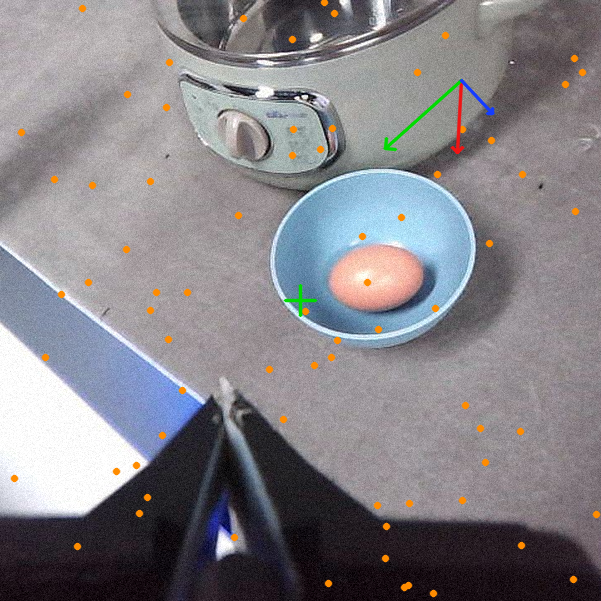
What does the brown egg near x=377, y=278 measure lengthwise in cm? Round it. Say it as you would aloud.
Six centimetres

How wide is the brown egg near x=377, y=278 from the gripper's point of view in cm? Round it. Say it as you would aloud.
Four centimetres

